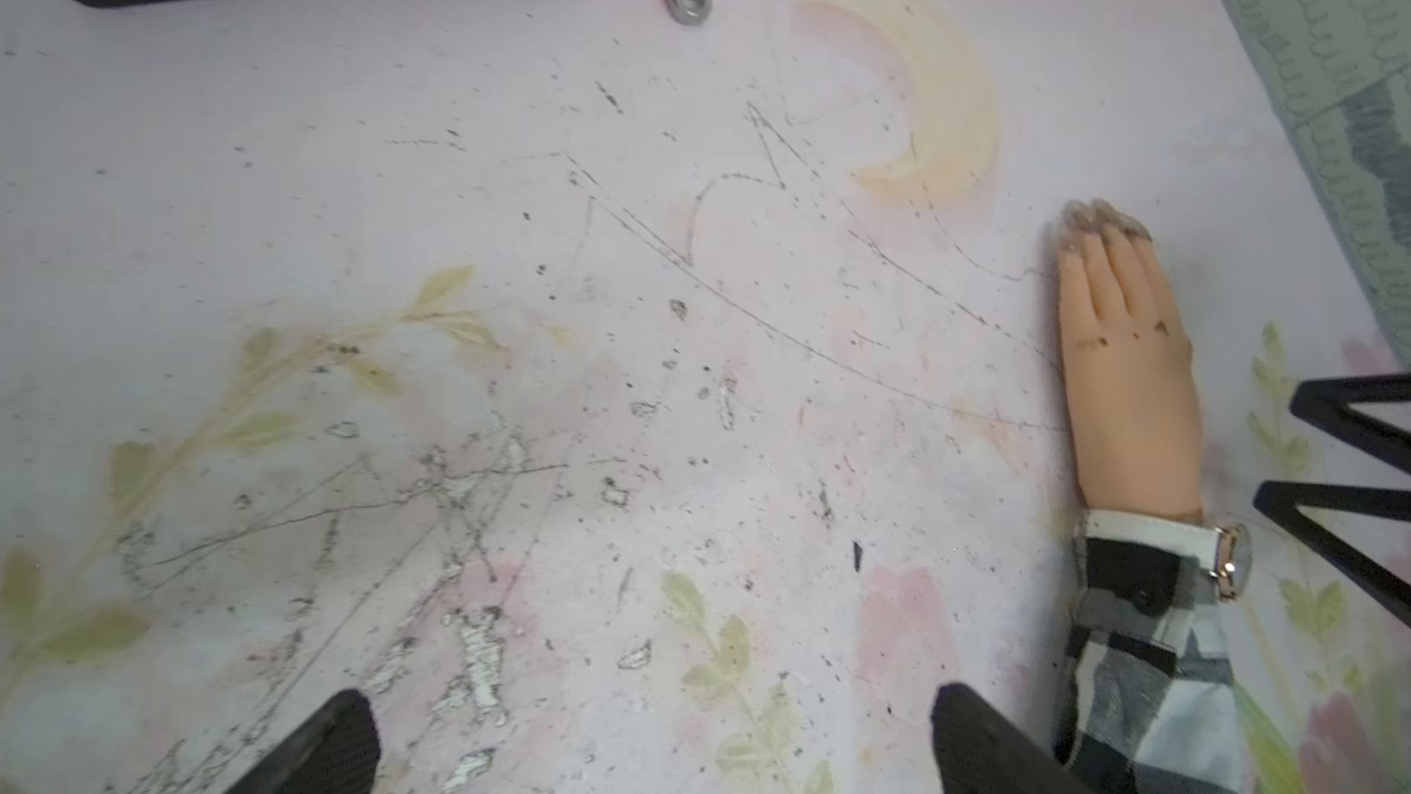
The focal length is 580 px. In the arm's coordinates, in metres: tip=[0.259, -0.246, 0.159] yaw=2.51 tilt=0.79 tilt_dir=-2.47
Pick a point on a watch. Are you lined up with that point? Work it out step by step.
Watch: pixel (1217, 546)
Going straight down, the gripper lands at: (560, 637)
Error right in the image: about 0.301 m
Error up in the image: about 0.032 m
Image right, in the arm's axes = (cos(yaw), sin(yaw)) = (cos(2.51), sin(2.51)) = (-0.807, 0.590)
Image up, in the arm's axes = (-sin(yaw), cos(yaw)) = (-0.590, -0.807)
Move = error right * image right + error up * image up = 0.301 * (-0.807, 0.590) + 0.032 * (-0.590, -0.807) = (-0.262, 0.152) m
Target = tip + move = (0.259, -0.246) + (-0.262, 0.152) = (-0.003, -0.094) m
Distance to move = sqrt((-0.262)^2 + 0.152^2) = 0.303 m
Lined up (within 0.02 m)? 0.303 >= 0.02, so no
